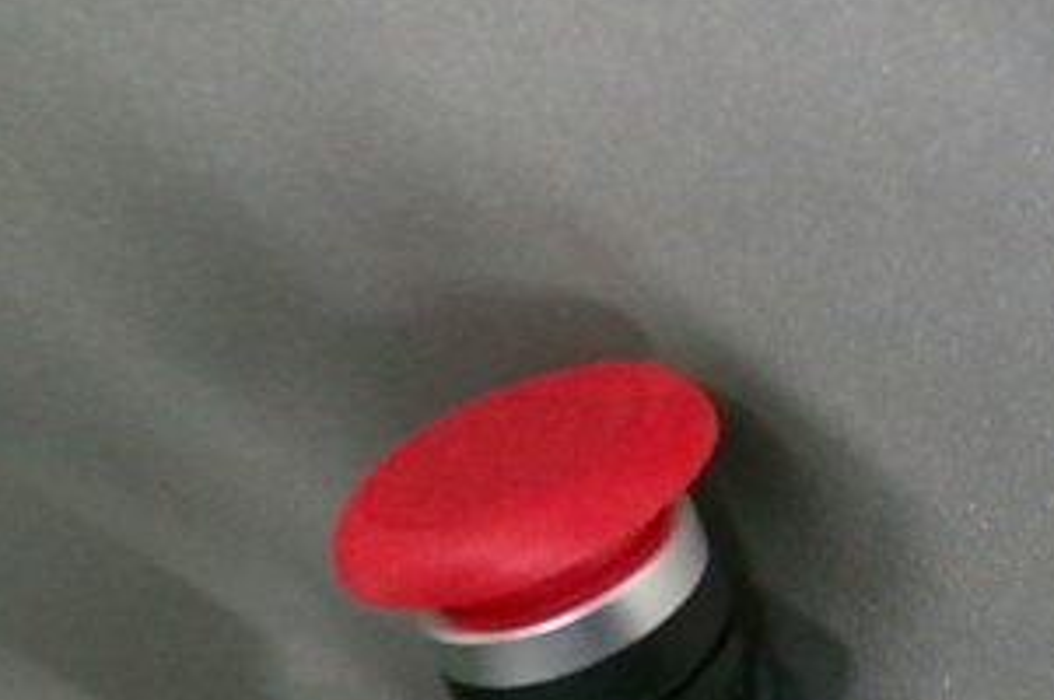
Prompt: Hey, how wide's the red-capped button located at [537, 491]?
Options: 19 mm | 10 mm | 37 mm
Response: 37 mm

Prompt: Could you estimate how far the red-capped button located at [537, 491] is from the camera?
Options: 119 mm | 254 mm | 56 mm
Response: 119 mm

